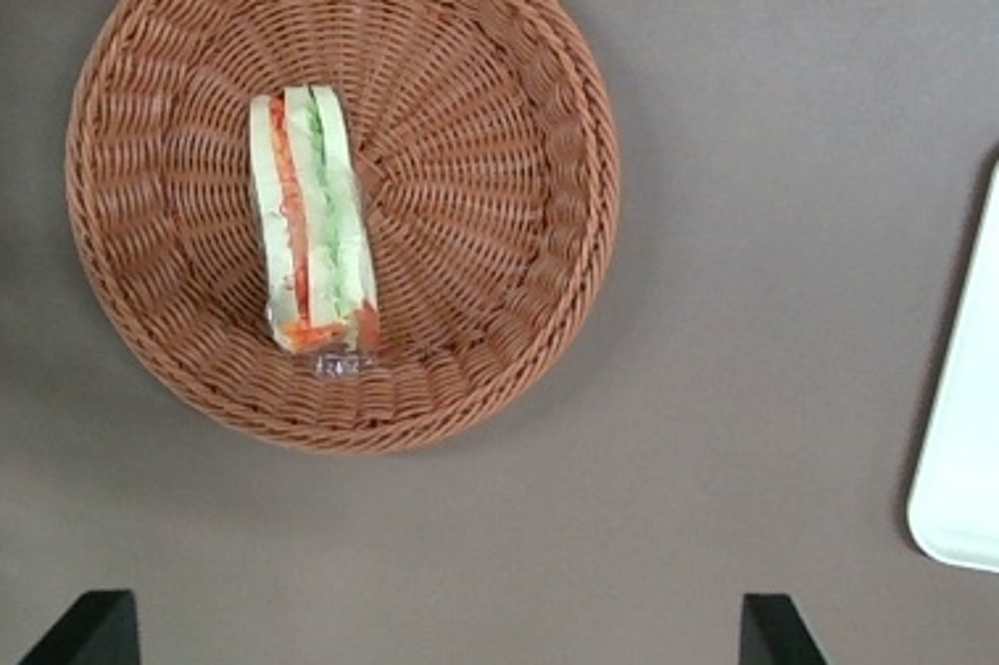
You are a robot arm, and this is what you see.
Q1. Find the basket. Give the pixel, then the depth in cm. Not visible? Then just say 'n/a'.
A1. (478, 175), 57.5 cm

Q2. Find a sandwich and give the pixel. Not visible? Then just say 'n/a'.
A2. (314, 220)

